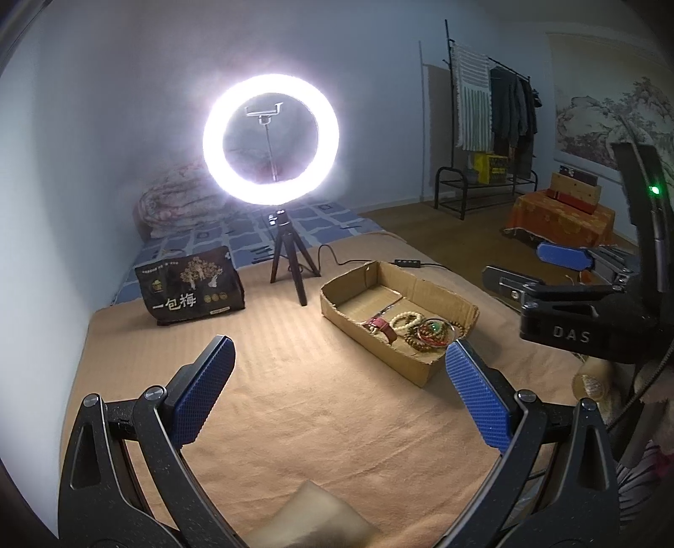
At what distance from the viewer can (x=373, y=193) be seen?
2048mm

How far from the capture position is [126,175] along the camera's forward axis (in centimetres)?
84.8

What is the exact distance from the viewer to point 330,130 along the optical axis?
1.476 ft

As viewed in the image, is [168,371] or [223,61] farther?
[223,61]

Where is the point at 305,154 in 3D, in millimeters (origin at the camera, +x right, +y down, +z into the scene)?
(-63, -217, 468)

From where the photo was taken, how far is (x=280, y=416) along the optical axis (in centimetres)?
31.8

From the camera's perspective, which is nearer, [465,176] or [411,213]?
[465,176]

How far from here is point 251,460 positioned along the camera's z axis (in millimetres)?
253

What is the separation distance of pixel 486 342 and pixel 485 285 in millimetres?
318

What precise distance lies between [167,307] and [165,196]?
76.6 cm

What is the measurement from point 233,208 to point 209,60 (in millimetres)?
1010

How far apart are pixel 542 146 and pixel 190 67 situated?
11.839 ft

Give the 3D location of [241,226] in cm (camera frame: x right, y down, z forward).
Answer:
(-41.5, -16.8, 105.2)

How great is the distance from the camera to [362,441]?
281mm

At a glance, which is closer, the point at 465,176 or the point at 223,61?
the point at 223,61

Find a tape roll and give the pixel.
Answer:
(592, 380)

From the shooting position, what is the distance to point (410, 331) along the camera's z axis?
435 mm

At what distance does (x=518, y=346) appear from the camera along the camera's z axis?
0.381 metres
